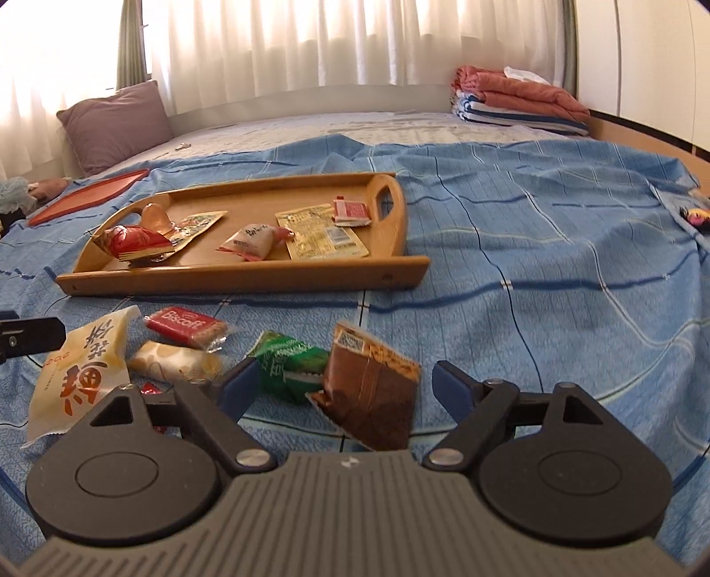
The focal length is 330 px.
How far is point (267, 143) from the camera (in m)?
0.875
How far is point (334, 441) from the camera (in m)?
0.135
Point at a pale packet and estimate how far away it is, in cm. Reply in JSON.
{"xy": [178, 361], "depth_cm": 17.5}
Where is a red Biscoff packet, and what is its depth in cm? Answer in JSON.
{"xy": [187, 326], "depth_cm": 20.6}
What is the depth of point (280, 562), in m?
0.032
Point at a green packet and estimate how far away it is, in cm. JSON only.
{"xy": [288, 360], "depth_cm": 16.3}
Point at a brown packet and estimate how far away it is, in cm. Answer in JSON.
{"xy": [372, 390], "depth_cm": 13.3}
